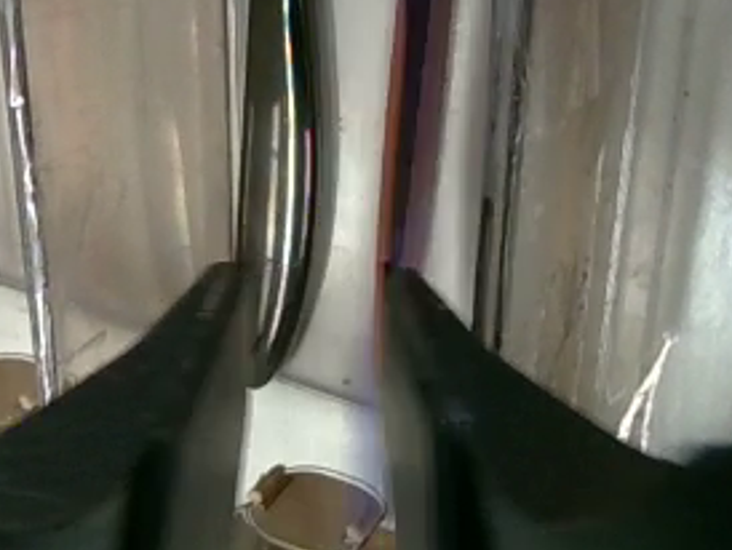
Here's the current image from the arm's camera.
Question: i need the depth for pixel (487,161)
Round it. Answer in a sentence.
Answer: Judging by eye, pixel (487,161) is 13cm from the camera.

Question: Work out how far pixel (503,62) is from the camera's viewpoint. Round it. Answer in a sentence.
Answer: Relative to the camera, pixel (503,62) sits at a depth of 12cm.

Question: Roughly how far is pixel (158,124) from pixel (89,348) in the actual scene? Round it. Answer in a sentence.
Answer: distance from pixel (158,124) to pixel (89,348) is roughly 6cm

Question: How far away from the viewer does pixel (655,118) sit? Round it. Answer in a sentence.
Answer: The photo places pixel (655,118) at a depth of 17cm.

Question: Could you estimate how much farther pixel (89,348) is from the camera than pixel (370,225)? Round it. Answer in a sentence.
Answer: The depth of pixel (89,348) exceeds that of pixel (370,225) by 4cm.

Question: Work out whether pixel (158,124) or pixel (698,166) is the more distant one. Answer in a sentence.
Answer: Seen from the camera, of pixel (158,124) and pixel (698,166) the further one is pixel (158,124).

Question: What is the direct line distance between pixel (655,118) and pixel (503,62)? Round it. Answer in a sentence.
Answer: In the real scene, pixel (655,118) and pixel (503,62) are separated by 6cm, point to point.

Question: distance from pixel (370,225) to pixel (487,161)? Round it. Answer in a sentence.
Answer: From pixel (370,225) to pixel (487,161) it is 8cm.

